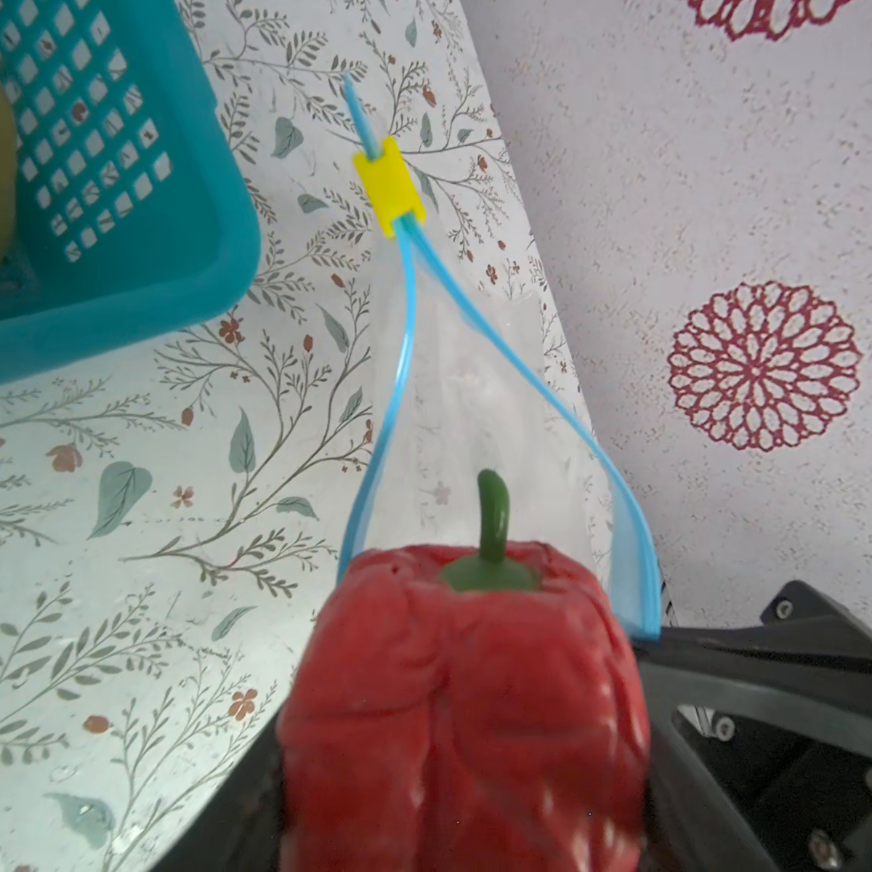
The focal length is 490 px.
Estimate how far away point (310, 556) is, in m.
0.287
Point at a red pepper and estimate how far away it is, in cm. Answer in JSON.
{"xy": [466, 716], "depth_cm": 6.6}
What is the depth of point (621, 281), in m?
0.556
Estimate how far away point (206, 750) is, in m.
0.234
